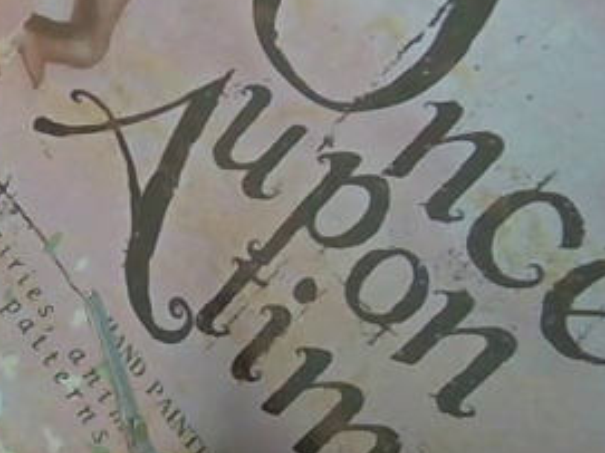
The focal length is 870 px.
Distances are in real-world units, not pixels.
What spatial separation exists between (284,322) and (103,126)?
0.113ft

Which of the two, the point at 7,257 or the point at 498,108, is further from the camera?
the point at 7,257

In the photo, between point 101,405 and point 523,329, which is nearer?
point 523,329

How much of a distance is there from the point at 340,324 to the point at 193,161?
2.6 cm

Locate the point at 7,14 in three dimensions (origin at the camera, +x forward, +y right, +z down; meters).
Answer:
(0.115, -0.041, -0.029)

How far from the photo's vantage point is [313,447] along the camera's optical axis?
9.3cm

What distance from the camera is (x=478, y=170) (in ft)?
0.289

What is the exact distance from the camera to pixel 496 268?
87 millimetres

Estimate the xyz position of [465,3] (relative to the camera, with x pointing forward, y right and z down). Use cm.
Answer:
(9.0, 1.6, -2.2)

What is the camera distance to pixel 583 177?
0.084 metres

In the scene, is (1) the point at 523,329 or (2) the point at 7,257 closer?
(1) the point at 523,329

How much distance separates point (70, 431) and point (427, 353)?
1.85 inches

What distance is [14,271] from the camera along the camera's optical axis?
11.2 cm

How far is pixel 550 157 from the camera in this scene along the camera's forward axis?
86mm

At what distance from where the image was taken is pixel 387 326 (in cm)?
9.1

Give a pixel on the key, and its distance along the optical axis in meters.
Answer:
(137, 429), 0.101 meters

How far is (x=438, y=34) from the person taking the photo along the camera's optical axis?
0.090 meters
